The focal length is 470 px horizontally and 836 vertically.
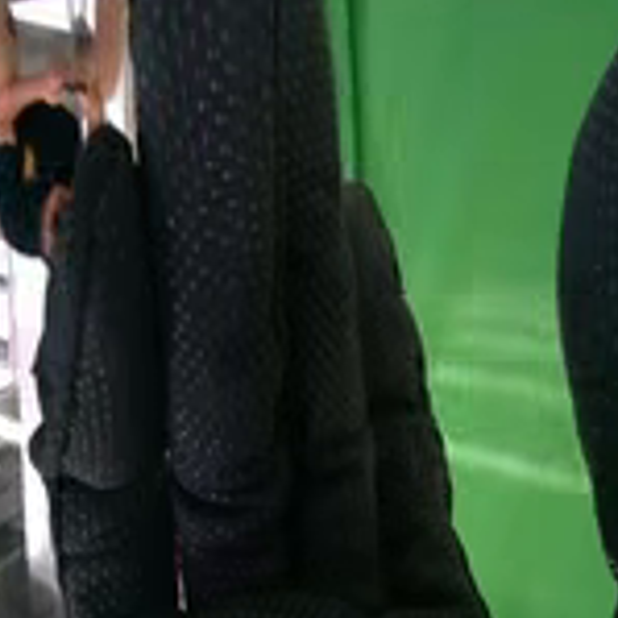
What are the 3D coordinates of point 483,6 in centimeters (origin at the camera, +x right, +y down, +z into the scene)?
(37.7, -36.9, 106.5)

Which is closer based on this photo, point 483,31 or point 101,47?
point 483,31

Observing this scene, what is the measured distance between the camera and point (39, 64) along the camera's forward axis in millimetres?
1938

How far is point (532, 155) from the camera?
104.2 centimetres

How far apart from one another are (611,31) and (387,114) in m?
0.454

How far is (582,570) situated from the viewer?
1.088 meters

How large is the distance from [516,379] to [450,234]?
0.790 feet

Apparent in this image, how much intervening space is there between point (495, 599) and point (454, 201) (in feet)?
1.845

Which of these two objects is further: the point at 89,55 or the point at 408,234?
the point at 89,55

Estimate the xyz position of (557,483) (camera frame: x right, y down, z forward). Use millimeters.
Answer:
(566, 225, 1092)

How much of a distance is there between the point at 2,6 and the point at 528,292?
188.2 centimetres

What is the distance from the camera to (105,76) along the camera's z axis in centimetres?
187.9

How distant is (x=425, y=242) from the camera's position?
3.806ft

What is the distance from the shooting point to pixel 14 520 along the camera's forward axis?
360.9 cm

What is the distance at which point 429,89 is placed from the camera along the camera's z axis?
1133mm

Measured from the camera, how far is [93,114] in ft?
6.191

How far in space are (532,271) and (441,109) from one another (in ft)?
0.946

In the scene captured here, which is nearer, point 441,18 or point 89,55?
point 441,18

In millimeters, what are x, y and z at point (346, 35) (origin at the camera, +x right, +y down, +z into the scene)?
(91, -384, 1206)

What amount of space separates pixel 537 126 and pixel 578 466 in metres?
0.434

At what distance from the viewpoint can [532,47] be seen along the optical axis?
1.026 m
